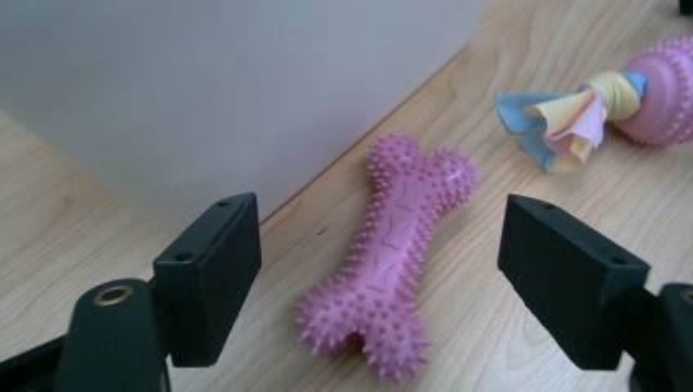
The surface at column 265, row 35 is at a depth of 12 centimeters.
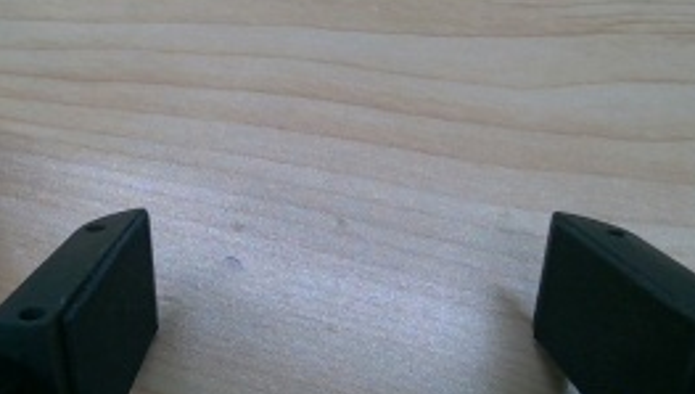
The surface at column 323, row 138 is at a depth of 12 centimeters.
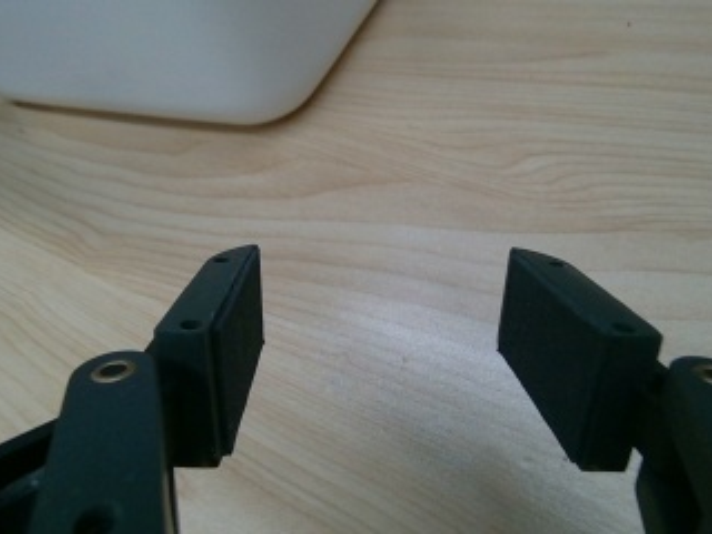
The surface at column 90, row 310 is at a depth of 19 centimeters.
